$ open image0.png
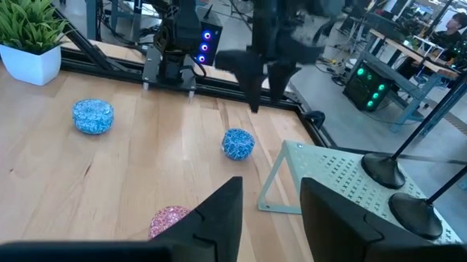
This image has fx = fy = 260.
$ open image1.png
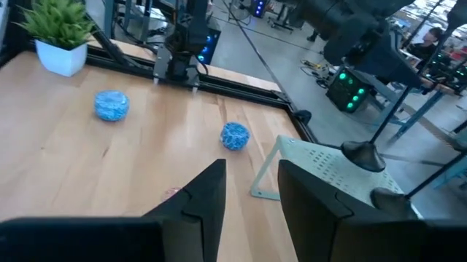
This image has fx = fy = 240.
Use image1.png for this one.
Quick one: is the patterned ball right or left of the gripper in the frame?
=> left
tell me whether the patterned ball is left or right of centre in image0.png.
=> left
